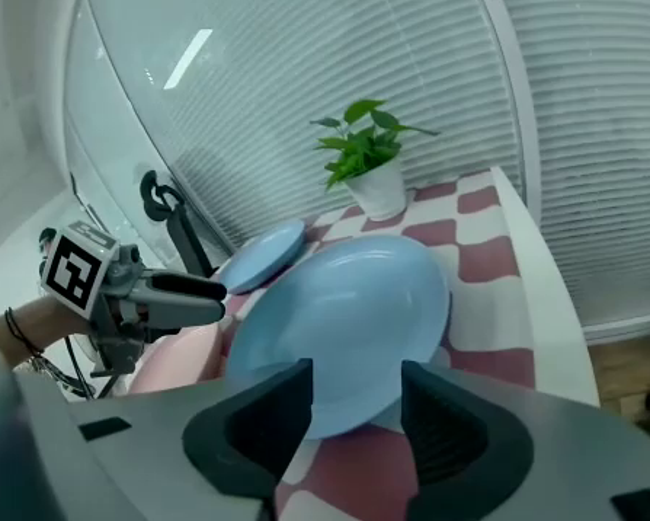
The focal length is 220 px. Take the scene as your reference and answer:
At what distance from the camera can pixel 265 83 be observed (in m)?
0.448

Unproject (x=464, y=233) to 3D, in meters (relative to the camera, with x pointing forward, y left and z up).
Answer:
(0.243, -0.176, 0.034)

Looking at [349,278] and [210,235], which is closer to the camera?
[349,278]

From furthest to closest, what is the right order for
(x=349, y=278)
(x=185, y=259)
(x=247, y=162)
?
(x=185, y=259) > (x=247, y=162) > (x=349, y=278)

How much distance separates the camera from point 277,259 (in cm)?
40.5

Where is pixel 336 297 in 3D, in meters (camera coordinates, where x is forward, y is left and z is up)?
(0.281, -0.015, -0.048)

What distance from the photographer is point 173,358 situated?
0.354 m

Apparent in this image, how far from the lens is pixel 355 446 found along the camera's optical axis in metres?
0.130

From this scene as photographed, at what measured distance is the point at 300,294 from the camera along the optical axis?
31.8 cm

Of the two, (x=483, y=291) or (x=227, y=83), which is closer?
(x=483, y=291)

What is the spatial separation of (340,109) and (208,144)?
0.484 metres

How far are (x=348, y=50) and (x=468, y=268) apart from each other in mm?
467

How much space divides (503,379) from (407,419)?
3.15 inches

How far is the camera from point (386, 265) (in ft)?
0.869

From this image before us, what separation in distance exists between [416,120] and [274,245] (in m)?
0.442

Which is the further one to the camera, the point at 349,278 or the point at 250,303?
the point at 250,303

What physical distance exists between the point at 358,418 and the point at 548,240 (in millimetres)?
592

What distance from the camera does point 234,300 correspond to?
44.3 cm

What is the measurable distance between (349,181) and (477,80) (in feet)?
1.041

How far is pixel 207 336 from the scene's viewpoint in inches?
13.57

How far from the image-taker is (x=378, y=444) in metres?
0.123

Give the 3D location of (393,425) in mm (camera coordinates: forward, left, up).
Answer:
(129, -45, -117)

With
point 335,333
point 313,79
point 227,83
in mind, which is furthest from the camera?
point 227,83
